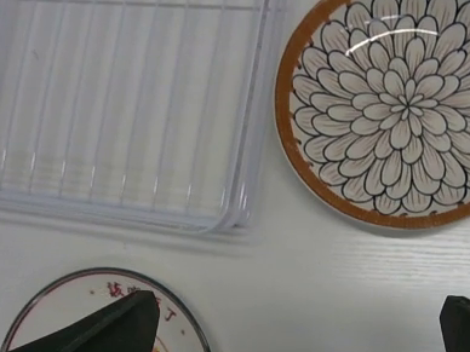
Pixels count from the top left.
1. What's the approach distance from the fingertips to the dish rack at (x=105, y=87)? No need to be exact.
Roughly 0.30 meters.
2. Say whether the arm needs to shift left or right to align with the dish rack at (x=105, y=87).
Left.
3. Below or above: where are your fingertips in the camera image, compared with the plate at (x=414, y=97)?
Below.
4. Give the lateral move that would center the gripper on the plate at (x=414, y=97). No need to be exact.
Right: 0.09 meters.
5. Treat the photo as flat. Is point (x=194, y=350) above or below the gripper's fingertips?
Below.
